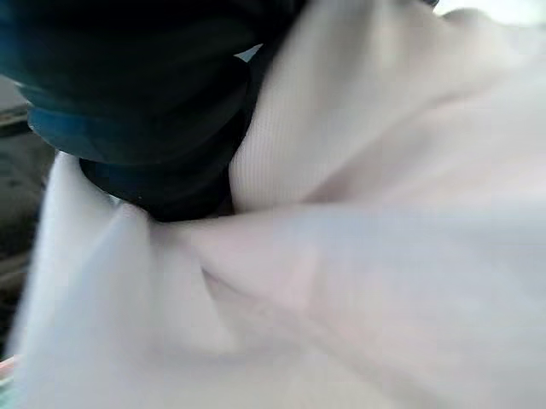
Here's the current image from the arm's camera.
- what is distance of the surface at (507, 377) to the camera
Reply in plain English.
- The depth is 6.1 centimetres.
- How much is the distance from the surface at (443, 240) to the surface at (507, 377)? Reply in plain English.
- Just about 3.4 centimetres.
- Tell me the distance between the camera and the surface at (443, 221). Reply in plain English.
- Around 6.9 centimetres.
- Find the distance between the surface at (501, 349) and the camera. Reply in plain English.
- Approximately 6.3 centimetres.
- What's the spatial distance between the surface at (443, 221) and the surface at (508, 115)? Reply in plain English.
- 4.3 centimetres or so.
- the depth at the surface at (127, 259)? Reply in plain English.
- It's roughly 6.3 centimetres from the lens.
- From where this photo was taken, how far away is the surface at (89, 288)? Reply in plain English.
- Maybe 6.1 centimetres.
